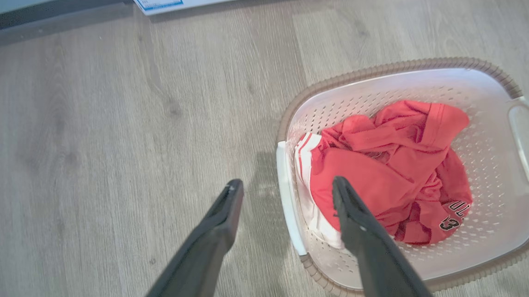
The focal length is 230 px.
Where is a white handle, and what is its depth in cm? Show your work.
Pixel: (286, 183)
Endpoints: (277, 143), (299, 255)
Size in pixels = sqrt((299 - 277)^2 + (255 - 143)^2) = 114 px
True size ≈ 11.5 cm
Distance from the camera = focal length * true size / size in pixels = 230 * 11.5 / 114 = 23.2 cm
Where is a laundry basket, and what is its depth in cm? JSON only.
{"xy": [460, 82], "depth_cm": 27.1}
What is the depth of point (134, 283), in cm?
35.5
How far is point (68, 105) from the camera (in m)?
0.40
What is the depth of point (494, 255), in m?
0.25
